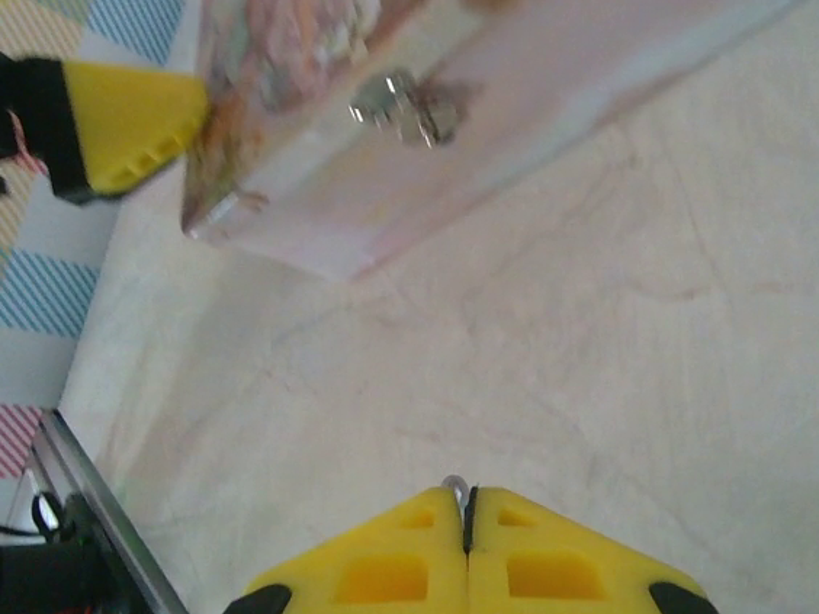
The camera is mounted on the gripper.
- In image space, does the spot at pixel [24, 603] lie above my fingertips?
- No
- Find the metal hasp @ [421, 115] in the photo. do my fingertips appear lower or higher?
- Lower
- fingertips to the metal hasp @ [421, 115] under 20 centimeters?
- Yes
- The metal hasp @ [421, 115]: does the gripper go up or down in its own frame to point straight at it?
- Up
